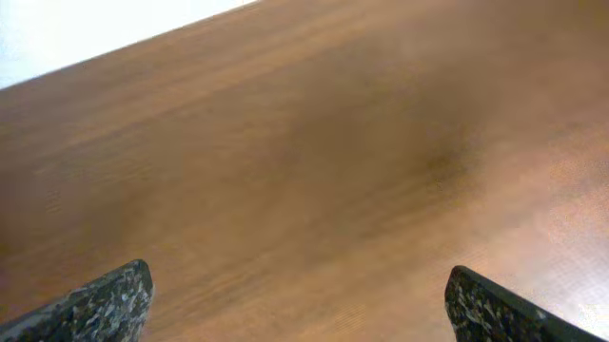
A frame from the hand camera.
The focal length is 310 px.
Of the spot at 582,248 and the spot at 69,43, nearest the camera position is the spot at 582,248.
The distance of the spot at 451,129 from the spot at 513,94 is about 10.7 cm.
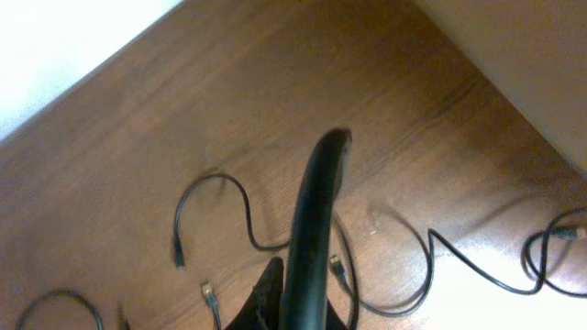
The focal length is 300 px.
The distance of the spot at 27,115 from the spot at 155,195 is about 25.8 cm.
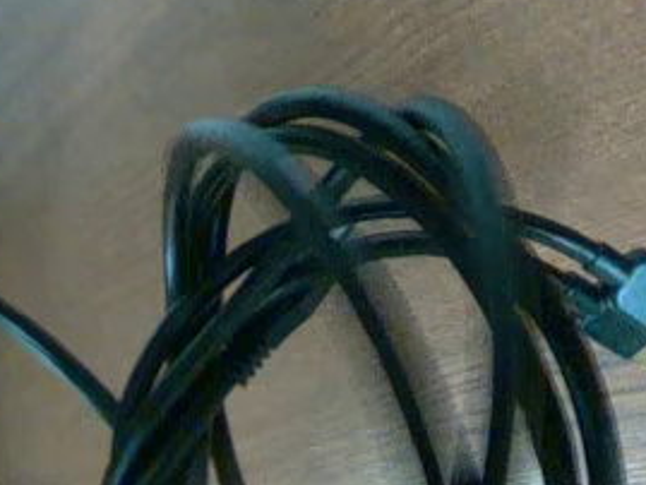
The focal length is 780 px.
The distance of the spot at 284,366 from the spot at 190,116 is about 14.9 cm.
